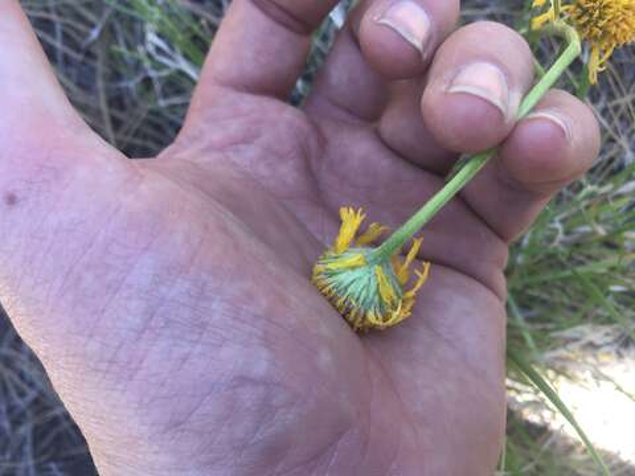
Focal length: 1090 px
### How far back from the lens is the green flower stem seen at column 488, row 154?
Approximately 183 mm.

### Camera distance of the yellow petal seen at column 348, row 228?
The depth is 196 mm.

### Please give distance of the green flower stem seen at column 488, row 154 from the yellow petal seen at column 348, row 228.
About 29 mm apart.

